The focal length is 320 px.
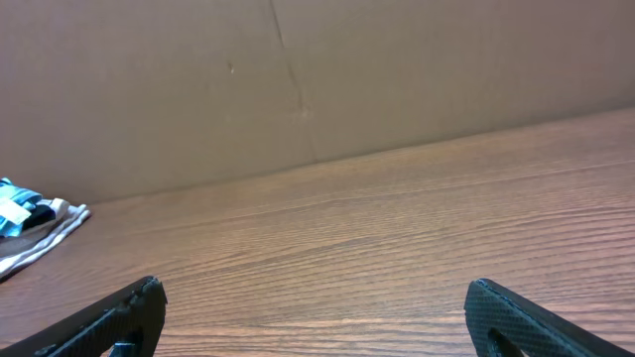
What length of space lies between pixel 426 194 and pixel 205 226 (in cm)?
35.5

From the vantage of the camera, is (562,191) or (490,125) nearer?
(562,191)

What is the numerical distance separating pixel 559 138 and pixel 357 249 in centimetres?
38.1

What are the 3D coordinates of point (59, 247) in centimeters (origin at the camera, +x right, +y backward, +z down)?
(-49.5, -61.8, 13.6)

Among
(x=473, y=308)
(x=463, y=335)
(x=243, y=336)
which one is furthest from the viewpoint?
(x=243, y=336)

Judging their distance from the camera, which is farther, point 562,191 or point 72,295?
point 72,295

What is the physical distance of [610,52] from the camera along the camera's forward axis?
0.499 metres

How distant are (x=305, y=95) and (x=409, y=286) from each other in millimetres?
382

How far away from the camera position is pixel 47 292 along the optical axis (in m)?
0.485

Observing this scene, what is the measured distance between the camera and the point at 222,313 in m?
0.353

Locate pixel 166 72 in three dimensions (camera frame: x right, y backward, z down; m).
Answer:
(-0.269, -0.580, -0.189)

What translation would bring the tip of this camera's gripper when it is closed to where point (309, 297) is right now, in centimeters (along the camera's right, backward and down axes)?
(-0.6, -24.7, 9.4)

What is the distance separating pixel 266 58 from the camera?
1.804 ft

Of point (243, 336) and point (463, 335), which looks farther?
point (243, 336)

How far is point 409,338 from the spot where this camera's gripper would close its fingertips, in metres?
0.221

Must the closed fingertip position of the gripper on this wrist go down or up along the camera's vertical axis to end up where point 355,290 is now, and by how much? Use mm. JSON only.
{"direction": "down", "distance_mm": 83}

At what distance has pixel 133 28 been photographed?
0.542 meters

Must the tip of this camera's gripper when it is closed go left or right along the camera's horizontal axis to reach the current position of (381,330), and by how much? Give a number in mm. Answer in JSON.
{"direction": "right", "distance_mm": 60}

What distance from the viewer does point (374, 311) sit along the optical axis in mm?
305

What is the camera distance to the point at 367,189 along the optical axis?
1.674 feet

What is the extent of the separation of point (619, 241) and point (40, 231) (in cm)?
87.6

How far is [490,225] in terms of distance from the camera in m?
0.368

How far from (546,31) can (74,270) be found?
2.758ft

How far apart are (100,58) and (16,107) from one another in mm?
250

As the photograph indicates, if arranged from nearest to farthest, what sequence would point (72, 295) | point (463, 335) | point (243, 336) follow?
point (463, 335), point (243, 336), point (72, 295)

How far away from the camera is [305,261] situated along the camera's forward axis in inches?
15.59

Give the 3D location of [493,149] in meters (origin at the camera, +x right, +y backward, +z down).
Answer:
(0.293, -0.523, -0.046)
